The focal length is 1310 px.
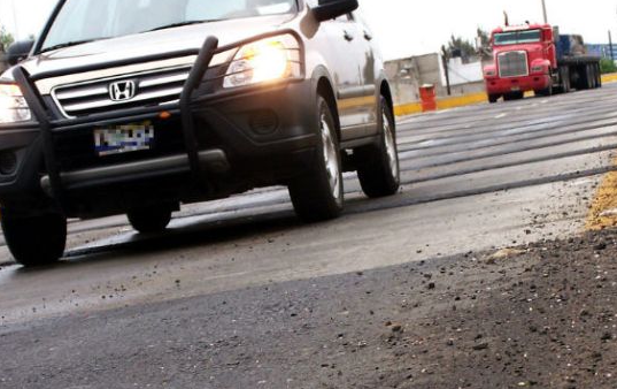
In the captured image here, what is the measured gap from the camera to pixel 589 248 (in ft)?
18.2

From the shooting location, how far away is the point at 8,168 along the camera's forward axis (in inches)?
335

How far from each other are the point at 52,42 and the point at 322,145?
2.14m

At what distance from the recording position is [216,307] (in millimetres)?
5653

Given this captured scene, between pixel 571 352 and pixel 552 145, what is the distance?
10.7 metres

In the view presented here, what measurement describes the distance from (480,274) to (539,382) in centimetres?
205

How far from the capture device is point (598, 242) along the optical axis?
5.67m

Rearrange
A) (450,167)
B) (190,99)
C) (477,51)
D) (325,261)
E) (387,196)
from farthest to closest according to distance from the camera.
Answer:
1. (477,51)
2. (450,167)
3. (387,196)
4. (190,99)
5. (325,261)

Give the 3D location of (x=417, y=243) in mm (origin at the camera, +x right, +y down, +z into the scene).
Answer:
(581, 260, 6944)

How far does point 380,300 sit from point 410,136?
61.4 feet

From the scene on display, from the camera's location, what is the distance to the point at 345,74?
31.7ft

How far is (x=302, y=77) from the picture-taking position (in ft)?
27.5

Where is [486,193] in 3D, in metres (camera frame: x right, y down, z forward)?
(1.28, 0.00, 9.38)

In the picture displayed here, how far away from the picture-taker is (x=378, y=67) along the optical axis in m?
10.9

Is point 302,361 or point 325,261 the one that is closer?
point 302,361

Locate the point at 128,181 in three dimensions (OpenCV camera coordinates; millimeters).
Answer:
(-1121, -82, 8163)

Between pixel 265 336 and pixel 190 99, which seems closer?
pixel 265 336

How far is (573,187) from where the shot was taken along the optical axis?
28.8ft

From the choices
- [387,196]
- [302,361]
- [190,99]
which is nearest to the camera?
[302,361]

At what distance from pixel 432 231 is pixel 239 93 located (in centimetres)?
160

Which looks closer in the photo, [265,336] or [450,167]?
[265,336]

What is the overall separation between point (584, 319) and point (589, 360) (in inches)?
22.2

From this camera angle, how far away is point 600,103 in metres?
27.2
